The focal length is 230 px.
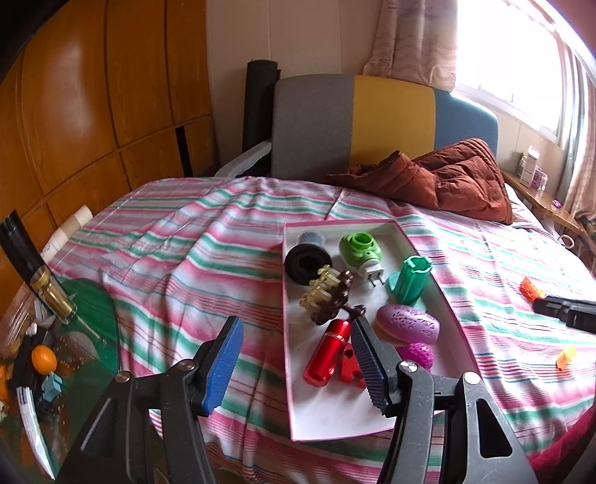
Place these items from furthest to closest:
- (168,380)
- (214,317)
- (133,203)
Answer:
(133,203) → (214,317) → (168,380)

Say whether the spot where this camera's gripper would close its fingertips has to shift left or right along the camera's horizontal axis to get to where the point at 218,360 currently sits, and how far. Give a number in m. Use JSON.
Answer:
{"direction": "left", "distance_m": 0.030}

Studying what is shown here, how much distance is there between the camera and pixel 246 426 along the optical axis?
163mm

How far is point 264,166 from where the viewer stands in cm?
107.6

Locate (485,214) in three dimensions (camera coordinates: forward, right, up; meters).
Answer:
(0.423, 0.483, 0.117)

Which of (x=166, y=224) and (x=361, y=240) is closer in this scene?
(x=361, y=240)

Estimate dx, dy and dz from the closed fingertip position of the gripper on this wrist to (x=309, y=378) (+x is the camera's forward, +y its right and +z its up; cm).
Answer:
(5.2, 1.2, -6.9)

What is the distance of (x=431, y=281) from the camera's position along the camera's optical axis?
0.843 feet

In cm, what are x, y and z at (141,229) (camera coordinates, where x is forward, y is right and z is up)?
(42.8, -34.8, 7.0)

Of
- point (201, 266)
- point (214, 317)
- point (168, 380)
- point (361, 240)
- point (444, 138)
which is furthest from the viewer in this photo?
point (444, 138)

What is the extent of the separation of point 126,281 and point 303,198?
38.5 centimetres

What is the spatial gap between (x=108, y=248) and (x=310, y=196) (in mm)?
478

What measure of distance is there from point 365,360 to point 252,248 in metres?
0.30

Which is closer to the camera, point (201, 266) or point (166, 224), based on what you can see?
point (201, 266)

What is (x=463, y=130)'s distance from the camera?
70.1 cm

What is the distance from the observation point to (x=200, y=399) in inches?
2.40

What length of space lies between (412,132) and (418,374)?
1.05m

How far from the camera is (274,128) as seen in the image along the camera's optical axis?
0.96 meters

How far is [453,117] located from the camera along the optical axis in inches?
27.35

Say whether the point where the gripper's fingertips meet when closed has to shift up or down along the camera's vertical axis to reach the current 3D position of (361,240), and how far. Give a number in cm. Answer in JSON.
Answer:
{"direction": "up", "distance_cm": 6.2}

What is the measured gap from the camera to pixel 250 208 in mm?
459

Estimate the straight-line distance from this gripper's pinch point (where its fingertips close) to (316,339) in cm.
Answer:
11.7

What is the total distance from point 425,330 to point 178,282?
1.055 feet

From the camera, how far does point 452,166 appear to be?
1.707ft

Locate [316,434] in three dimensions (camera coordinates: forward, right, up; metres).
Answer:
(0.157, 0.018, -0.152)

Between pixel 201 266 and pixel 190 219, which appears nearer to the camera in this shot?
pixel 201 266

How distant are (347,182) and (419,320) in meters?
0.39
